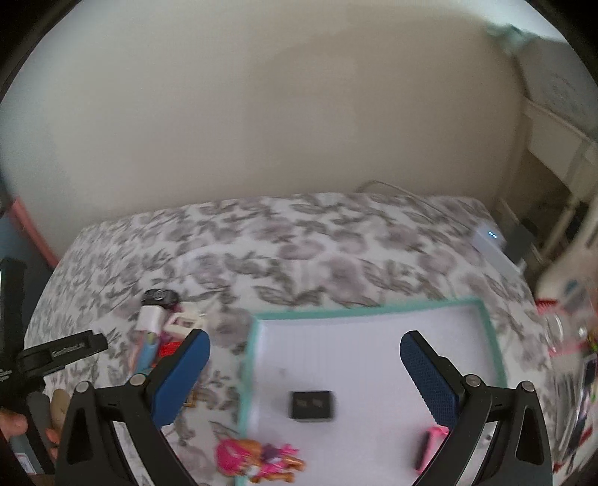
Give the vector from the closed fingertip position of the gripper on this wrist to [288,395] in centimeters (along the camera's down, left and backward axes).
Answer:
(10.7, 1.7, -9.2)

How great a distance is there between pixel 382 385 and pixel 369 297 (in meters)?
0.117

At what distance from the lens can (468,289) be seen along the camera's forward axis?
0.903 ft

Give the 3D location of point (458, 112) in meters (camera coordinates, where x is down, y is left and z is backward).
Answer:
(-0.303, -0.311, -0.308)

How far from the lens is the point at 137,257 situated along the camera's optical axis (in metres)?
0.404

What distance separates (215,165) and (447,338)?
53.2 cm

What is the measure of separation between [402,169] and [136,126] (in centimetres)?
62.6

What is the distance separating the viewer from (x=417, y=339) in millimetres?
91

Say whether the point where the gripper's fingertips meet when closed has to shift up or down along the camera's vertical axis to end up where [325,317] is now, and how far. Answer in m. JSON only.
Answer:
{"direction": "down", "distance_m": 0.027}

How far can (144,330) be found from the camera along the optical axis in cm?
26.2

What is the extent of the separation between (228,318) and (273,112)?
1.219ft

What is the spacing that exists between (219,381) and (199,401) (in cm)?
3.9

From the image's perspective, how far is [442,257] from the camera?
12.52 inches

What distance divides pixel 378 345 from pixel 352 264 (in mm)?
124

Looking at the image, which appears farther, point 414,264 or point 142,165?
point 142,165

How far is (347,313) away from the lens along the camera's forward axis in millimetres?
255

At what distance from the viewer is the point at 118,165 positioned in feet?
1.442

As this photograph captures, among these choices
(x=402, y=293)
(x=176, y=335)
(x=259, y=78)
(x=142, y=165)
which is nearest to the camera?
(x=176, y=335)

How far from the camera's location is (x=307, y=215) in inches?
16.19

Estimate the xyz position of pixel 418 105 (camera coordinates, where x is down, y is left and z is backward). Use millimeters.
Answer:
(-300, -219, -322)

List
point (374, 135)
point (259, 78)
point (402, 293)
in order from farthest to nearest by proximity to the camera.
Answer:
point (374, 135) > point (259, 78) > point (402, 293)

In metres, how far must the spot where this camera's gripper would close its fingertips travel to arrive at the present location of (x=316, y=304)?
0.169

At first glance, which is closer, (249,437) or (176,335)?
(249,437)

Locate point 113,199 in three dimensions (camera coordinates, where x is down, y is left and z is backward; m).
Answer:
(-0.202, 0.596, -0.518)

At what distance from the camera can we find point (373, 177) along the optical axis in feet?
1.467

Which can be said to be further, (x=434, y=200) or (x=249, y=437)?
(x=434, y=200)

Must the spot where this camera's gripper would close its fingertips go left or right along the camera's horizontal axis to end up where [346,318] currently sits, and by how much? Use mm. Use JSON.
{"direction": "right", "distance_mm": 50}
